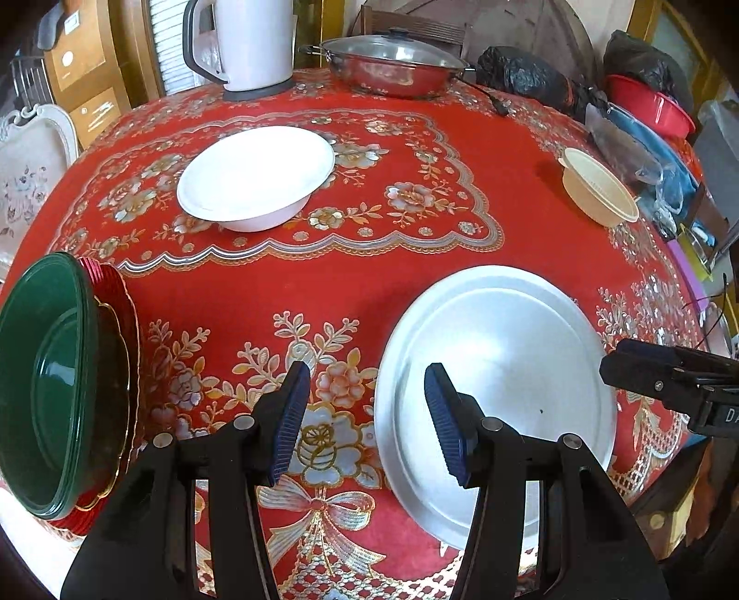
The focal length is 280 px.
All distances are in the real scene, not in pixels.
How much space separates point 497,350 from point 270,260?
0.174 m

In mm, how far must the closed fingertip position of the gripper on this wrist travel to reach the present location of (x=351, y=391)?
39

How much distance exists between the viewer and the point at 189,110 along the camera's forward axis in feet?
1.165

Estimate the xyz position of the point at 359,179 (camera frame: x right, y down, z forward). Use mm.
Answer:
(-7, -119, 259)

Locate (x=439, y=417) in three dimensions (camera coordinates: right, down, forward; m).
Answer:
(0.026, 0.041, 0.094)

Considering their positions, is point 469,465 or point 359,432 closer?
point 469,465

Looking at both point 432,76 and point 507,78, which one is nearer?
point 432,76

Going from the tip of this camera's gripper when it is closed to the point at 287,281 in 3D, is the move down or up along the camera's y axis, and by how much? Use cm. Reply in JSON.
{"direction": "up", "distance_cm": 4.9}

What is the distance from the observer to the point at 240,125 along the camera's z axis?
0.312m

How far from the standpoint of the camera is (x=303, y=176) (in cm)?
22.9

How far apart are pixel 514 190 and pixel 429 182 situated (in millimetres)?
110

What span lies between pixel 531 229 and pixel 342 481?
0.280m

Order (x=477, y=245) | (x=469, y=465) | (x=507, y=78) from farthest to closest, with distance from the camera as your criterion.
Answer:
(x=507, y=78) > (x=477, y=245) > (x=469, y=465)

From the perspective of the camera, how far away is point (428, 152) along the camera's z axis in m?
0.298

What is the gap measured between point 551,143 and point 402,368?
0.538 metres

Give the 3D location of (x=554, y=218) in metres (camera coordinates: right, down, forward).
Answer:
(0.221, -0.098, 0.270)

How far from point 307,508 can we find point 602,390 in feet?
0.620

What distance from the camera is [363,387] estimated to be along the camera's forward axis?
6.53 inches

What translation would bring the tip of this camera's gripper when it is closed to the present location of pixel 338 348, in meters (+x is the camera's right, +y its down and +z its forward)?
(-0.017, -0.006, 0.046)

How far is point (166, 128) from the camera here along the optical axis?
1.053ft

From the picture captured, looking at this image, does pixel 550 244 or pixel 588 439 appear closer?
pixel 588 439

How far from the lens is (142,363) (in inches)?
6.09

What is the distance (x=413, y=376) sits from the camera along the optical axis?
136 mm

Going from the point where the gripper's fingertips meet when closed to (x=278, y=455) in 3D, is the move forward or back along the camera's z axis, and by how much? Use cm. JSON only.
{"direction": "back", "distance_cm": 5.9}

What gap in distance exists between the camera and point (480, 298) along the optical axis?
0.498 ft

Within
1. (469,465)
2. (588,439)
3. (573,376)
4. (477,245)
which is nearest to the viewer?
(469,465)

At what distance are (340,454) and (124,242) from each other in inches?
10.88
